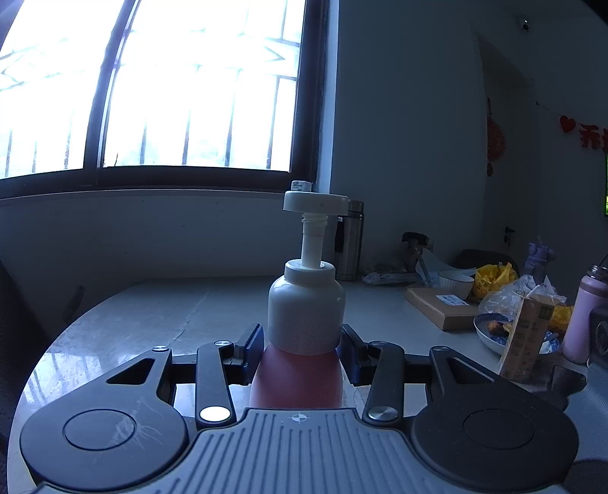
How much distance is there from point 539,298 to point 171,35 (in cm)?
137.9

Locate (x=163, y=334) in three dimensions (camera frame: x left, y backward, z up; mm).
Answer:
(257, -466, -134)

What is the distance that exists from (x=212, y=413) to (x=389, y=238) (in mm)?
1061

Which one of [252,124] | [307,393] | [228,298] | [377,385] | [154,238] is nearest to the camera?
[377,385]

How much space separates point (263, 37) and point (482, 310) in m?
1.250

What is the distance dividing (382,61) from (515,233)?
1.797 meters

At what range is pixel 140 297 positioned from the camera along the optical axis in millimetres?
623

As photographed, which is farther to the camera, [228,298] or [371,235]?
[371,235]

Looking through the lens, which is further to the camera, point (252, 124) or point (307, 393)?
point (252, 124)

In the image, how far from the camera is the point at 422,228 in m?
1.109

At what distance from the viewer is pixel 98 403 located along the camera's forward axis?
5.1 cm

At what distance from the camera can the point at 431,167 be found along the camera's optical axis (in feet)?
3.529

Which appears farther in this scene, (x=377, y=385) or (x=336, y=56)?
(x=336, y=56)

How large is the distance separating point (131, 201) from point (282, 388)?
0.826 metres

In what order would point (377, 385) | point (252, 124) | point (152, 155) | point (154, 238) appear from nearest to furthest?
point (377, 385) < point (154, 238) < point (152, 155) < point (252, 124)

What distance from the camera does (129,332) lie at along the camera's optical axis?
451mm

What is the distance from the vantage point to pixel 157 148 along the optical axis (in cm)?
87.3

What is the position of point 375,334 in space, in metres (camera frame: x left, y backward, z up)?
(-0.141, -0.542, -0.145)

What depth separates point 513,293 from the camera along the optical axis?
548 millimetres

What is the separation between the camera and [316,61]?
95.0cm

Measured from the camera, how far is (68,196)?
0.636m

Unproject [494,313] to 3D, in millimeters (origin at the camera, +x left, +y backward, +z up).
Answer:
(-449, -558, -122)

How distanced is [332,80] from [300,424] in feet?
3.571
